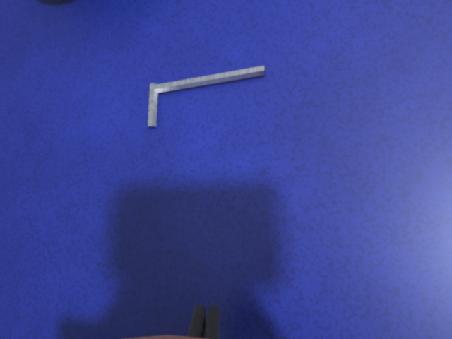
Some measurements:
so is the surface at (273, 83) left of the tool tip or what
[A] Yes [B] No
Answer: [B]
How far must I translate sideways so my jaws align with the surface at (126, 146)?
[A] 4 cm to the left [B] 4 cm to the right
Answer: [A]
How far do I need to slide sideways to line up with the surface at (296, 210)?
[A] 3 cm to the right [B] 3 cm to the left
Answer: [A]
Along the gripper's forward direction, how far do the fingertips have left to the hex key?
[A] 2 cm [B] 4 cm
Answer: [B]
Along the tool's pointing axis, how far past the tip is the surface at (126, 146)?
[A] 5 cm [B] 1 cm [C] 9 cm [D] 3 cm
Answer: [A]
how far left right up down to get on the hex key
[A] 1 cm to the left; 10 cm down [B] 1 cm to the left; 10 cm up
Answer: [B]
